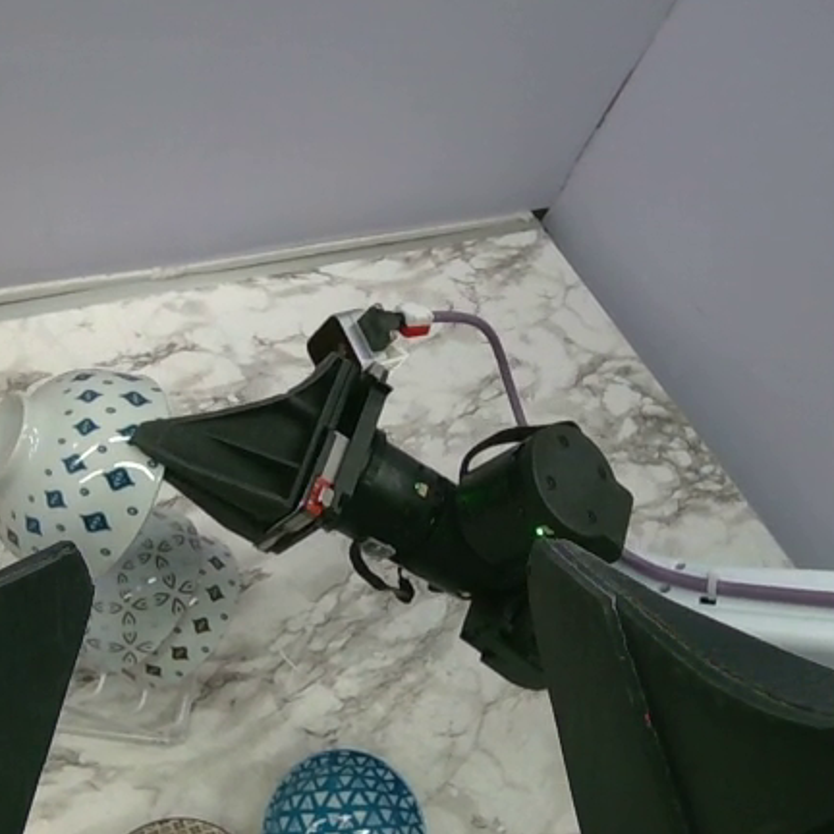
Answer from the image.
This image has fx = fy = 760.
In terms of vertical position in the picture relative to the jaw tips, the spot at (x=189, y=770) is further down.
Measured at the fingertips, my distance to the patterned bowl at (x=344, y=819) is 41 cm.
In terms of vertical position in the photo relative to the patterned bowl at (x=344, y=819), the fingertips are further up.
